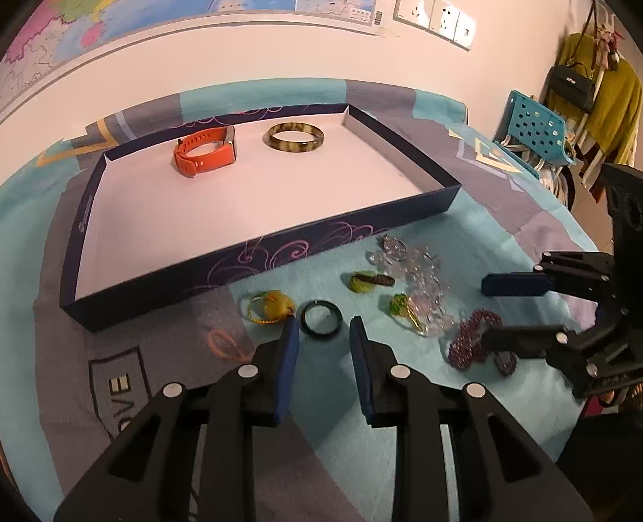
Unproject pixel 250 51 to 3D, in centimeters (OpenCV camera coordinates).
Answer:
(-9.7, -28.5, 24.5)

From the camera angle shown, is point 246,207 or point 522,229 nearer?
point 246,207

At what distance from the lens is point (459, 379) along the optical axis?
0.385 ft

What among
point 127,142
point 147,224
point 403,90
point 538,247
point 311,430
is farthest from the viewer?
point 403,90

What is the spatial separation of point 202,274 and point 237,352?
0.043 metres

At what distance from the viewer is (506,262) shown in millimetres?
180

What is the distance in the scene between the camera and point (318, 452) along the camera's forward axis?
0.296 feet

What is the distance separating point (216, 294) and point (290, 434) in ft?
0.276

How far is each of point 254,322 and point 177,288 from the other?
0.148 feet

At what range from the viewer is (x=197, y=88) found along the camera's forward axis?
25.0 centimetres

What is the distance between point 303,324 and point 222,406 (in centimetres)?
7.1

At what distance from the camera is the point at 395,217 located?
0.170 meters

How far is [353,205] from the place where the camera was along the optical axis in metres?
0.193

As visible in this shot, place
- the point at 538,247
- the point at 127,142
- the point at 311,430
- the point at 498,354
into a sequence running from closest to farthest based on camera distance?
1. the point at 311,430
2. the point at 498,354
3. the point at 127,142
4. the point at 538,247

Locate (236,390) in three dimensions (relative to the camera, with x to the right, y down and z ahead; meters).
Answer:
(-0.027, 0.040, 0.068)

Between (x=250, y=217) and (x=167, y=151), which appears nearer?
(x=250, y=217)

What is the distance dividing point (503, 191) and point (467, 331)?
9.54 inches

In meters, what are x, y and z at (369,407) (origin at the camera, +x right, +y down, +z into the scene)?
(0.015, 0.045, 0.067)

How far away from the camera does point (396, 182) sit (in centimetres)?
22.4

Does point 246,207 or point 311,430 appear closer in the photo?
point 311,430

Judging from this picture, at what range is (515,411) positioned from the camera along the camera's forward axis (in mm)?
102

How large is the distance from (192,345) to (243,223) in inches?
3.48

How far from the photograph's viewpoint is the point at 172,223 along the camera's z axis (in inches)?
6.21
